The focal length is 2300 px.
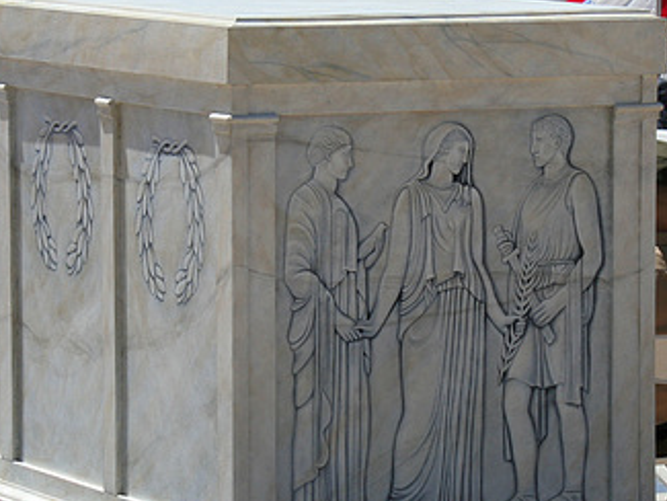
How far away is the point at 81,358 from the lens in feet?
20.7

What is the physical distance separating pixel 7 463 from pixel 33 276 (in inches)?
22.8

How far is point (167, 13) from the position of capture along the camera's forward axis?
19.0ft

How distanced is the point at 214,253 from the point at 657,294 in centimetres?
220

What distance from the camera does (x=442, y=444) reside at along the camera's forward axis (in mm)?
5888

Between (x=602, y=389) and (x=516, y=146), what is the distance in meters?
0.69

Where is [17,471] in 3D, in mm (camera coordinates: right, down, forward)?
(-914, 638, 6659)

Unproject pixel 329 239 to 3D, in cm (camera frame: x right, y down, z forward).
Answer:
(-1, -3, 568)

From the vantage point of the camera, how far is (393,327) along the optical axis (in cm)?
578

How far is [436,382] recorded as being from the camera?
19.2ft

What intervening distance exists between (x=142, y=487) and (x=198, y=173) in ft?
3.02

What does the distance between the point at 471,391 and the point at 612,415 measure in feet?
1.35

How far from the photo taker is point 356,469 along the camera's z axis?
5805 millimetres

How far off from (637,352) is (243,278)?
1124mm

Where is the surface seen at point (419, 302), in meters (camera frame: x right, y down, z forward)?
(0.22, 0.13, 5.79)

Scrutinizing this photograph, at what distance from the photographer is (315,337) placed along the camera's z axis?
5.71m

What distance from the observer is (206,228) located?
5.71 metres

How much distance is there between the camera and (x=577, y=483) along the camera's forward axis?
19.8ft
